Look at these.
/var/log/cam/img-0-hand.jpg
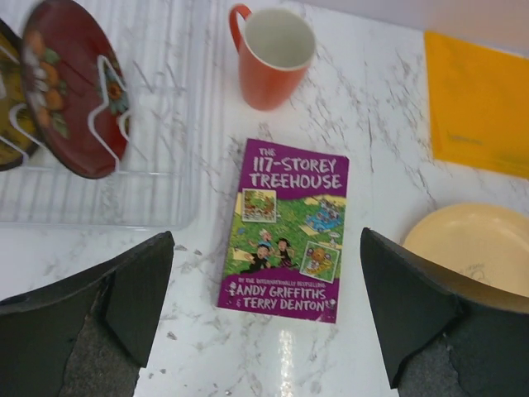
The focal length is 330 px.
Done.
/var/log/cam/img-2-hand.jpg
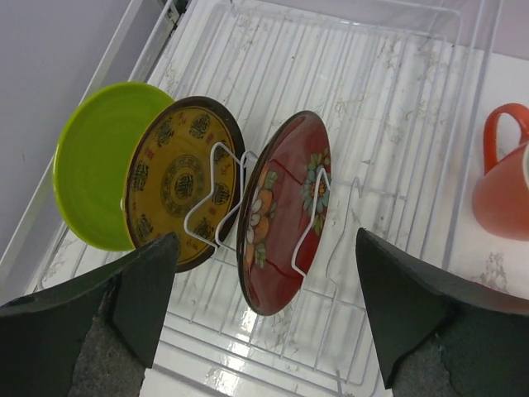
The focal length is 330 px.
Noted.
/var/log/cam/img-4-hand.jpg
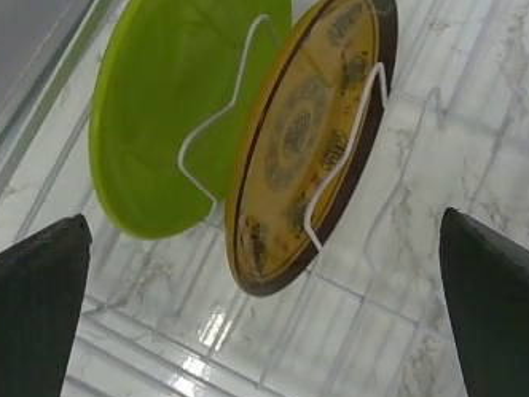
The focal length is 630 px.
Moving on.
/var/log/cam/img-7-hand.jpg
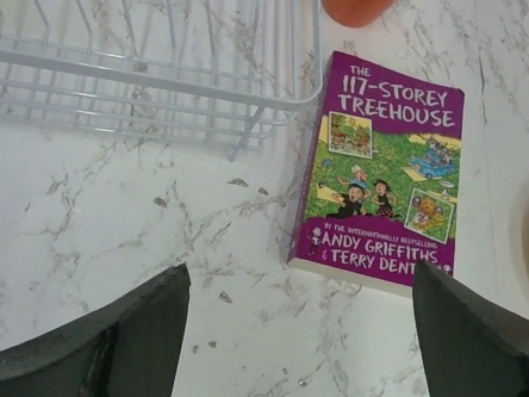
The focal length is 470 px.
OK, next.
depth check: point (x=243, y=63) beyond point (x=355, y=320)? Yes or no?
yes
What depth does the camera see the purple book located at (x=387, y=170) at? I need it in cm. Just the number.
38.1
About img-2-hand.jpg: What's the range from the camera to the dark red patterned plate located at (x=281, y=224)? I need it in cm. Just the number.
24.6
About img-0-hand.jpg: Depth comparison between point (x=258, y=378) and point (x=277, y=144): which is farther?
point (x=277, y=144)
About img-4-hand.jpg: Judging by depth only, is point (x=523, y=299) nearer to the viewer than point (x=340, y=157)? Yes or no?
yes
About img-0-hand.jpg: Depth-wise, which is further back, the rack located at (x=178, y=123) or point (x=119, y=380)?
rack located at (x=178, y=123)
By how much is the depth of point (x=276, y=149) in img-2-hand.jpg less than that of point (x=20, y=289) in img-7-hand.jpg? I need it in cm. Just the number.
10.4
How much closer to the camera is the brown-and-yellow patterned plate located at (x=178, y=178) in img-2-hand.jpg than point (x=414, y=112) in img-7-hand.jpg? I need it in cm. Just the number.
13.5
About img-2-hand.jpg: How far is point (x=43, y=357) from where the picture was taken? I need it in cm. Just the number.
6.3
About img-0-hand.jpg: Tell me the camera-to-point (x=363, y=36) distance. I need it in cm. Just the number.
50.7
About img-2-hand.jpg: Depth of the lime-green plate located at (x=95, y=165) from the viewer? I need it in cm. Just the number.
25.9
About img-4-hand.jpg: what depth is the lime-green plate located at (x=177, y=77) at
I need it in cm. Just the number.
26.6
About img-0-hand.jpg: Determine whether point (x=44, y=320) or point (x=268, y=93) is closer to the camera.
point (x=44, y=320)
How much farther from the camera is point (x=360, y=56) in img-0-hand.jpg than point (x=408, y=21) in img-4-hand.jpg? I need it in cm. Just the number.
12.6
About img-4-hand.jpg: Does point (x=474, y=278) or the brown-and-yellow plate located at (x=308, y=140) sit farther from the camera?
brown-and-yellow plate located at (x=308, y=140)
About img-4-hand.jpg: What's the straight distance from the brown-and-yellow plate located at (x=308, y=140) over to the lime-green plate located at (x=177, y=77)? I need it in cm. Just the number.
7.1
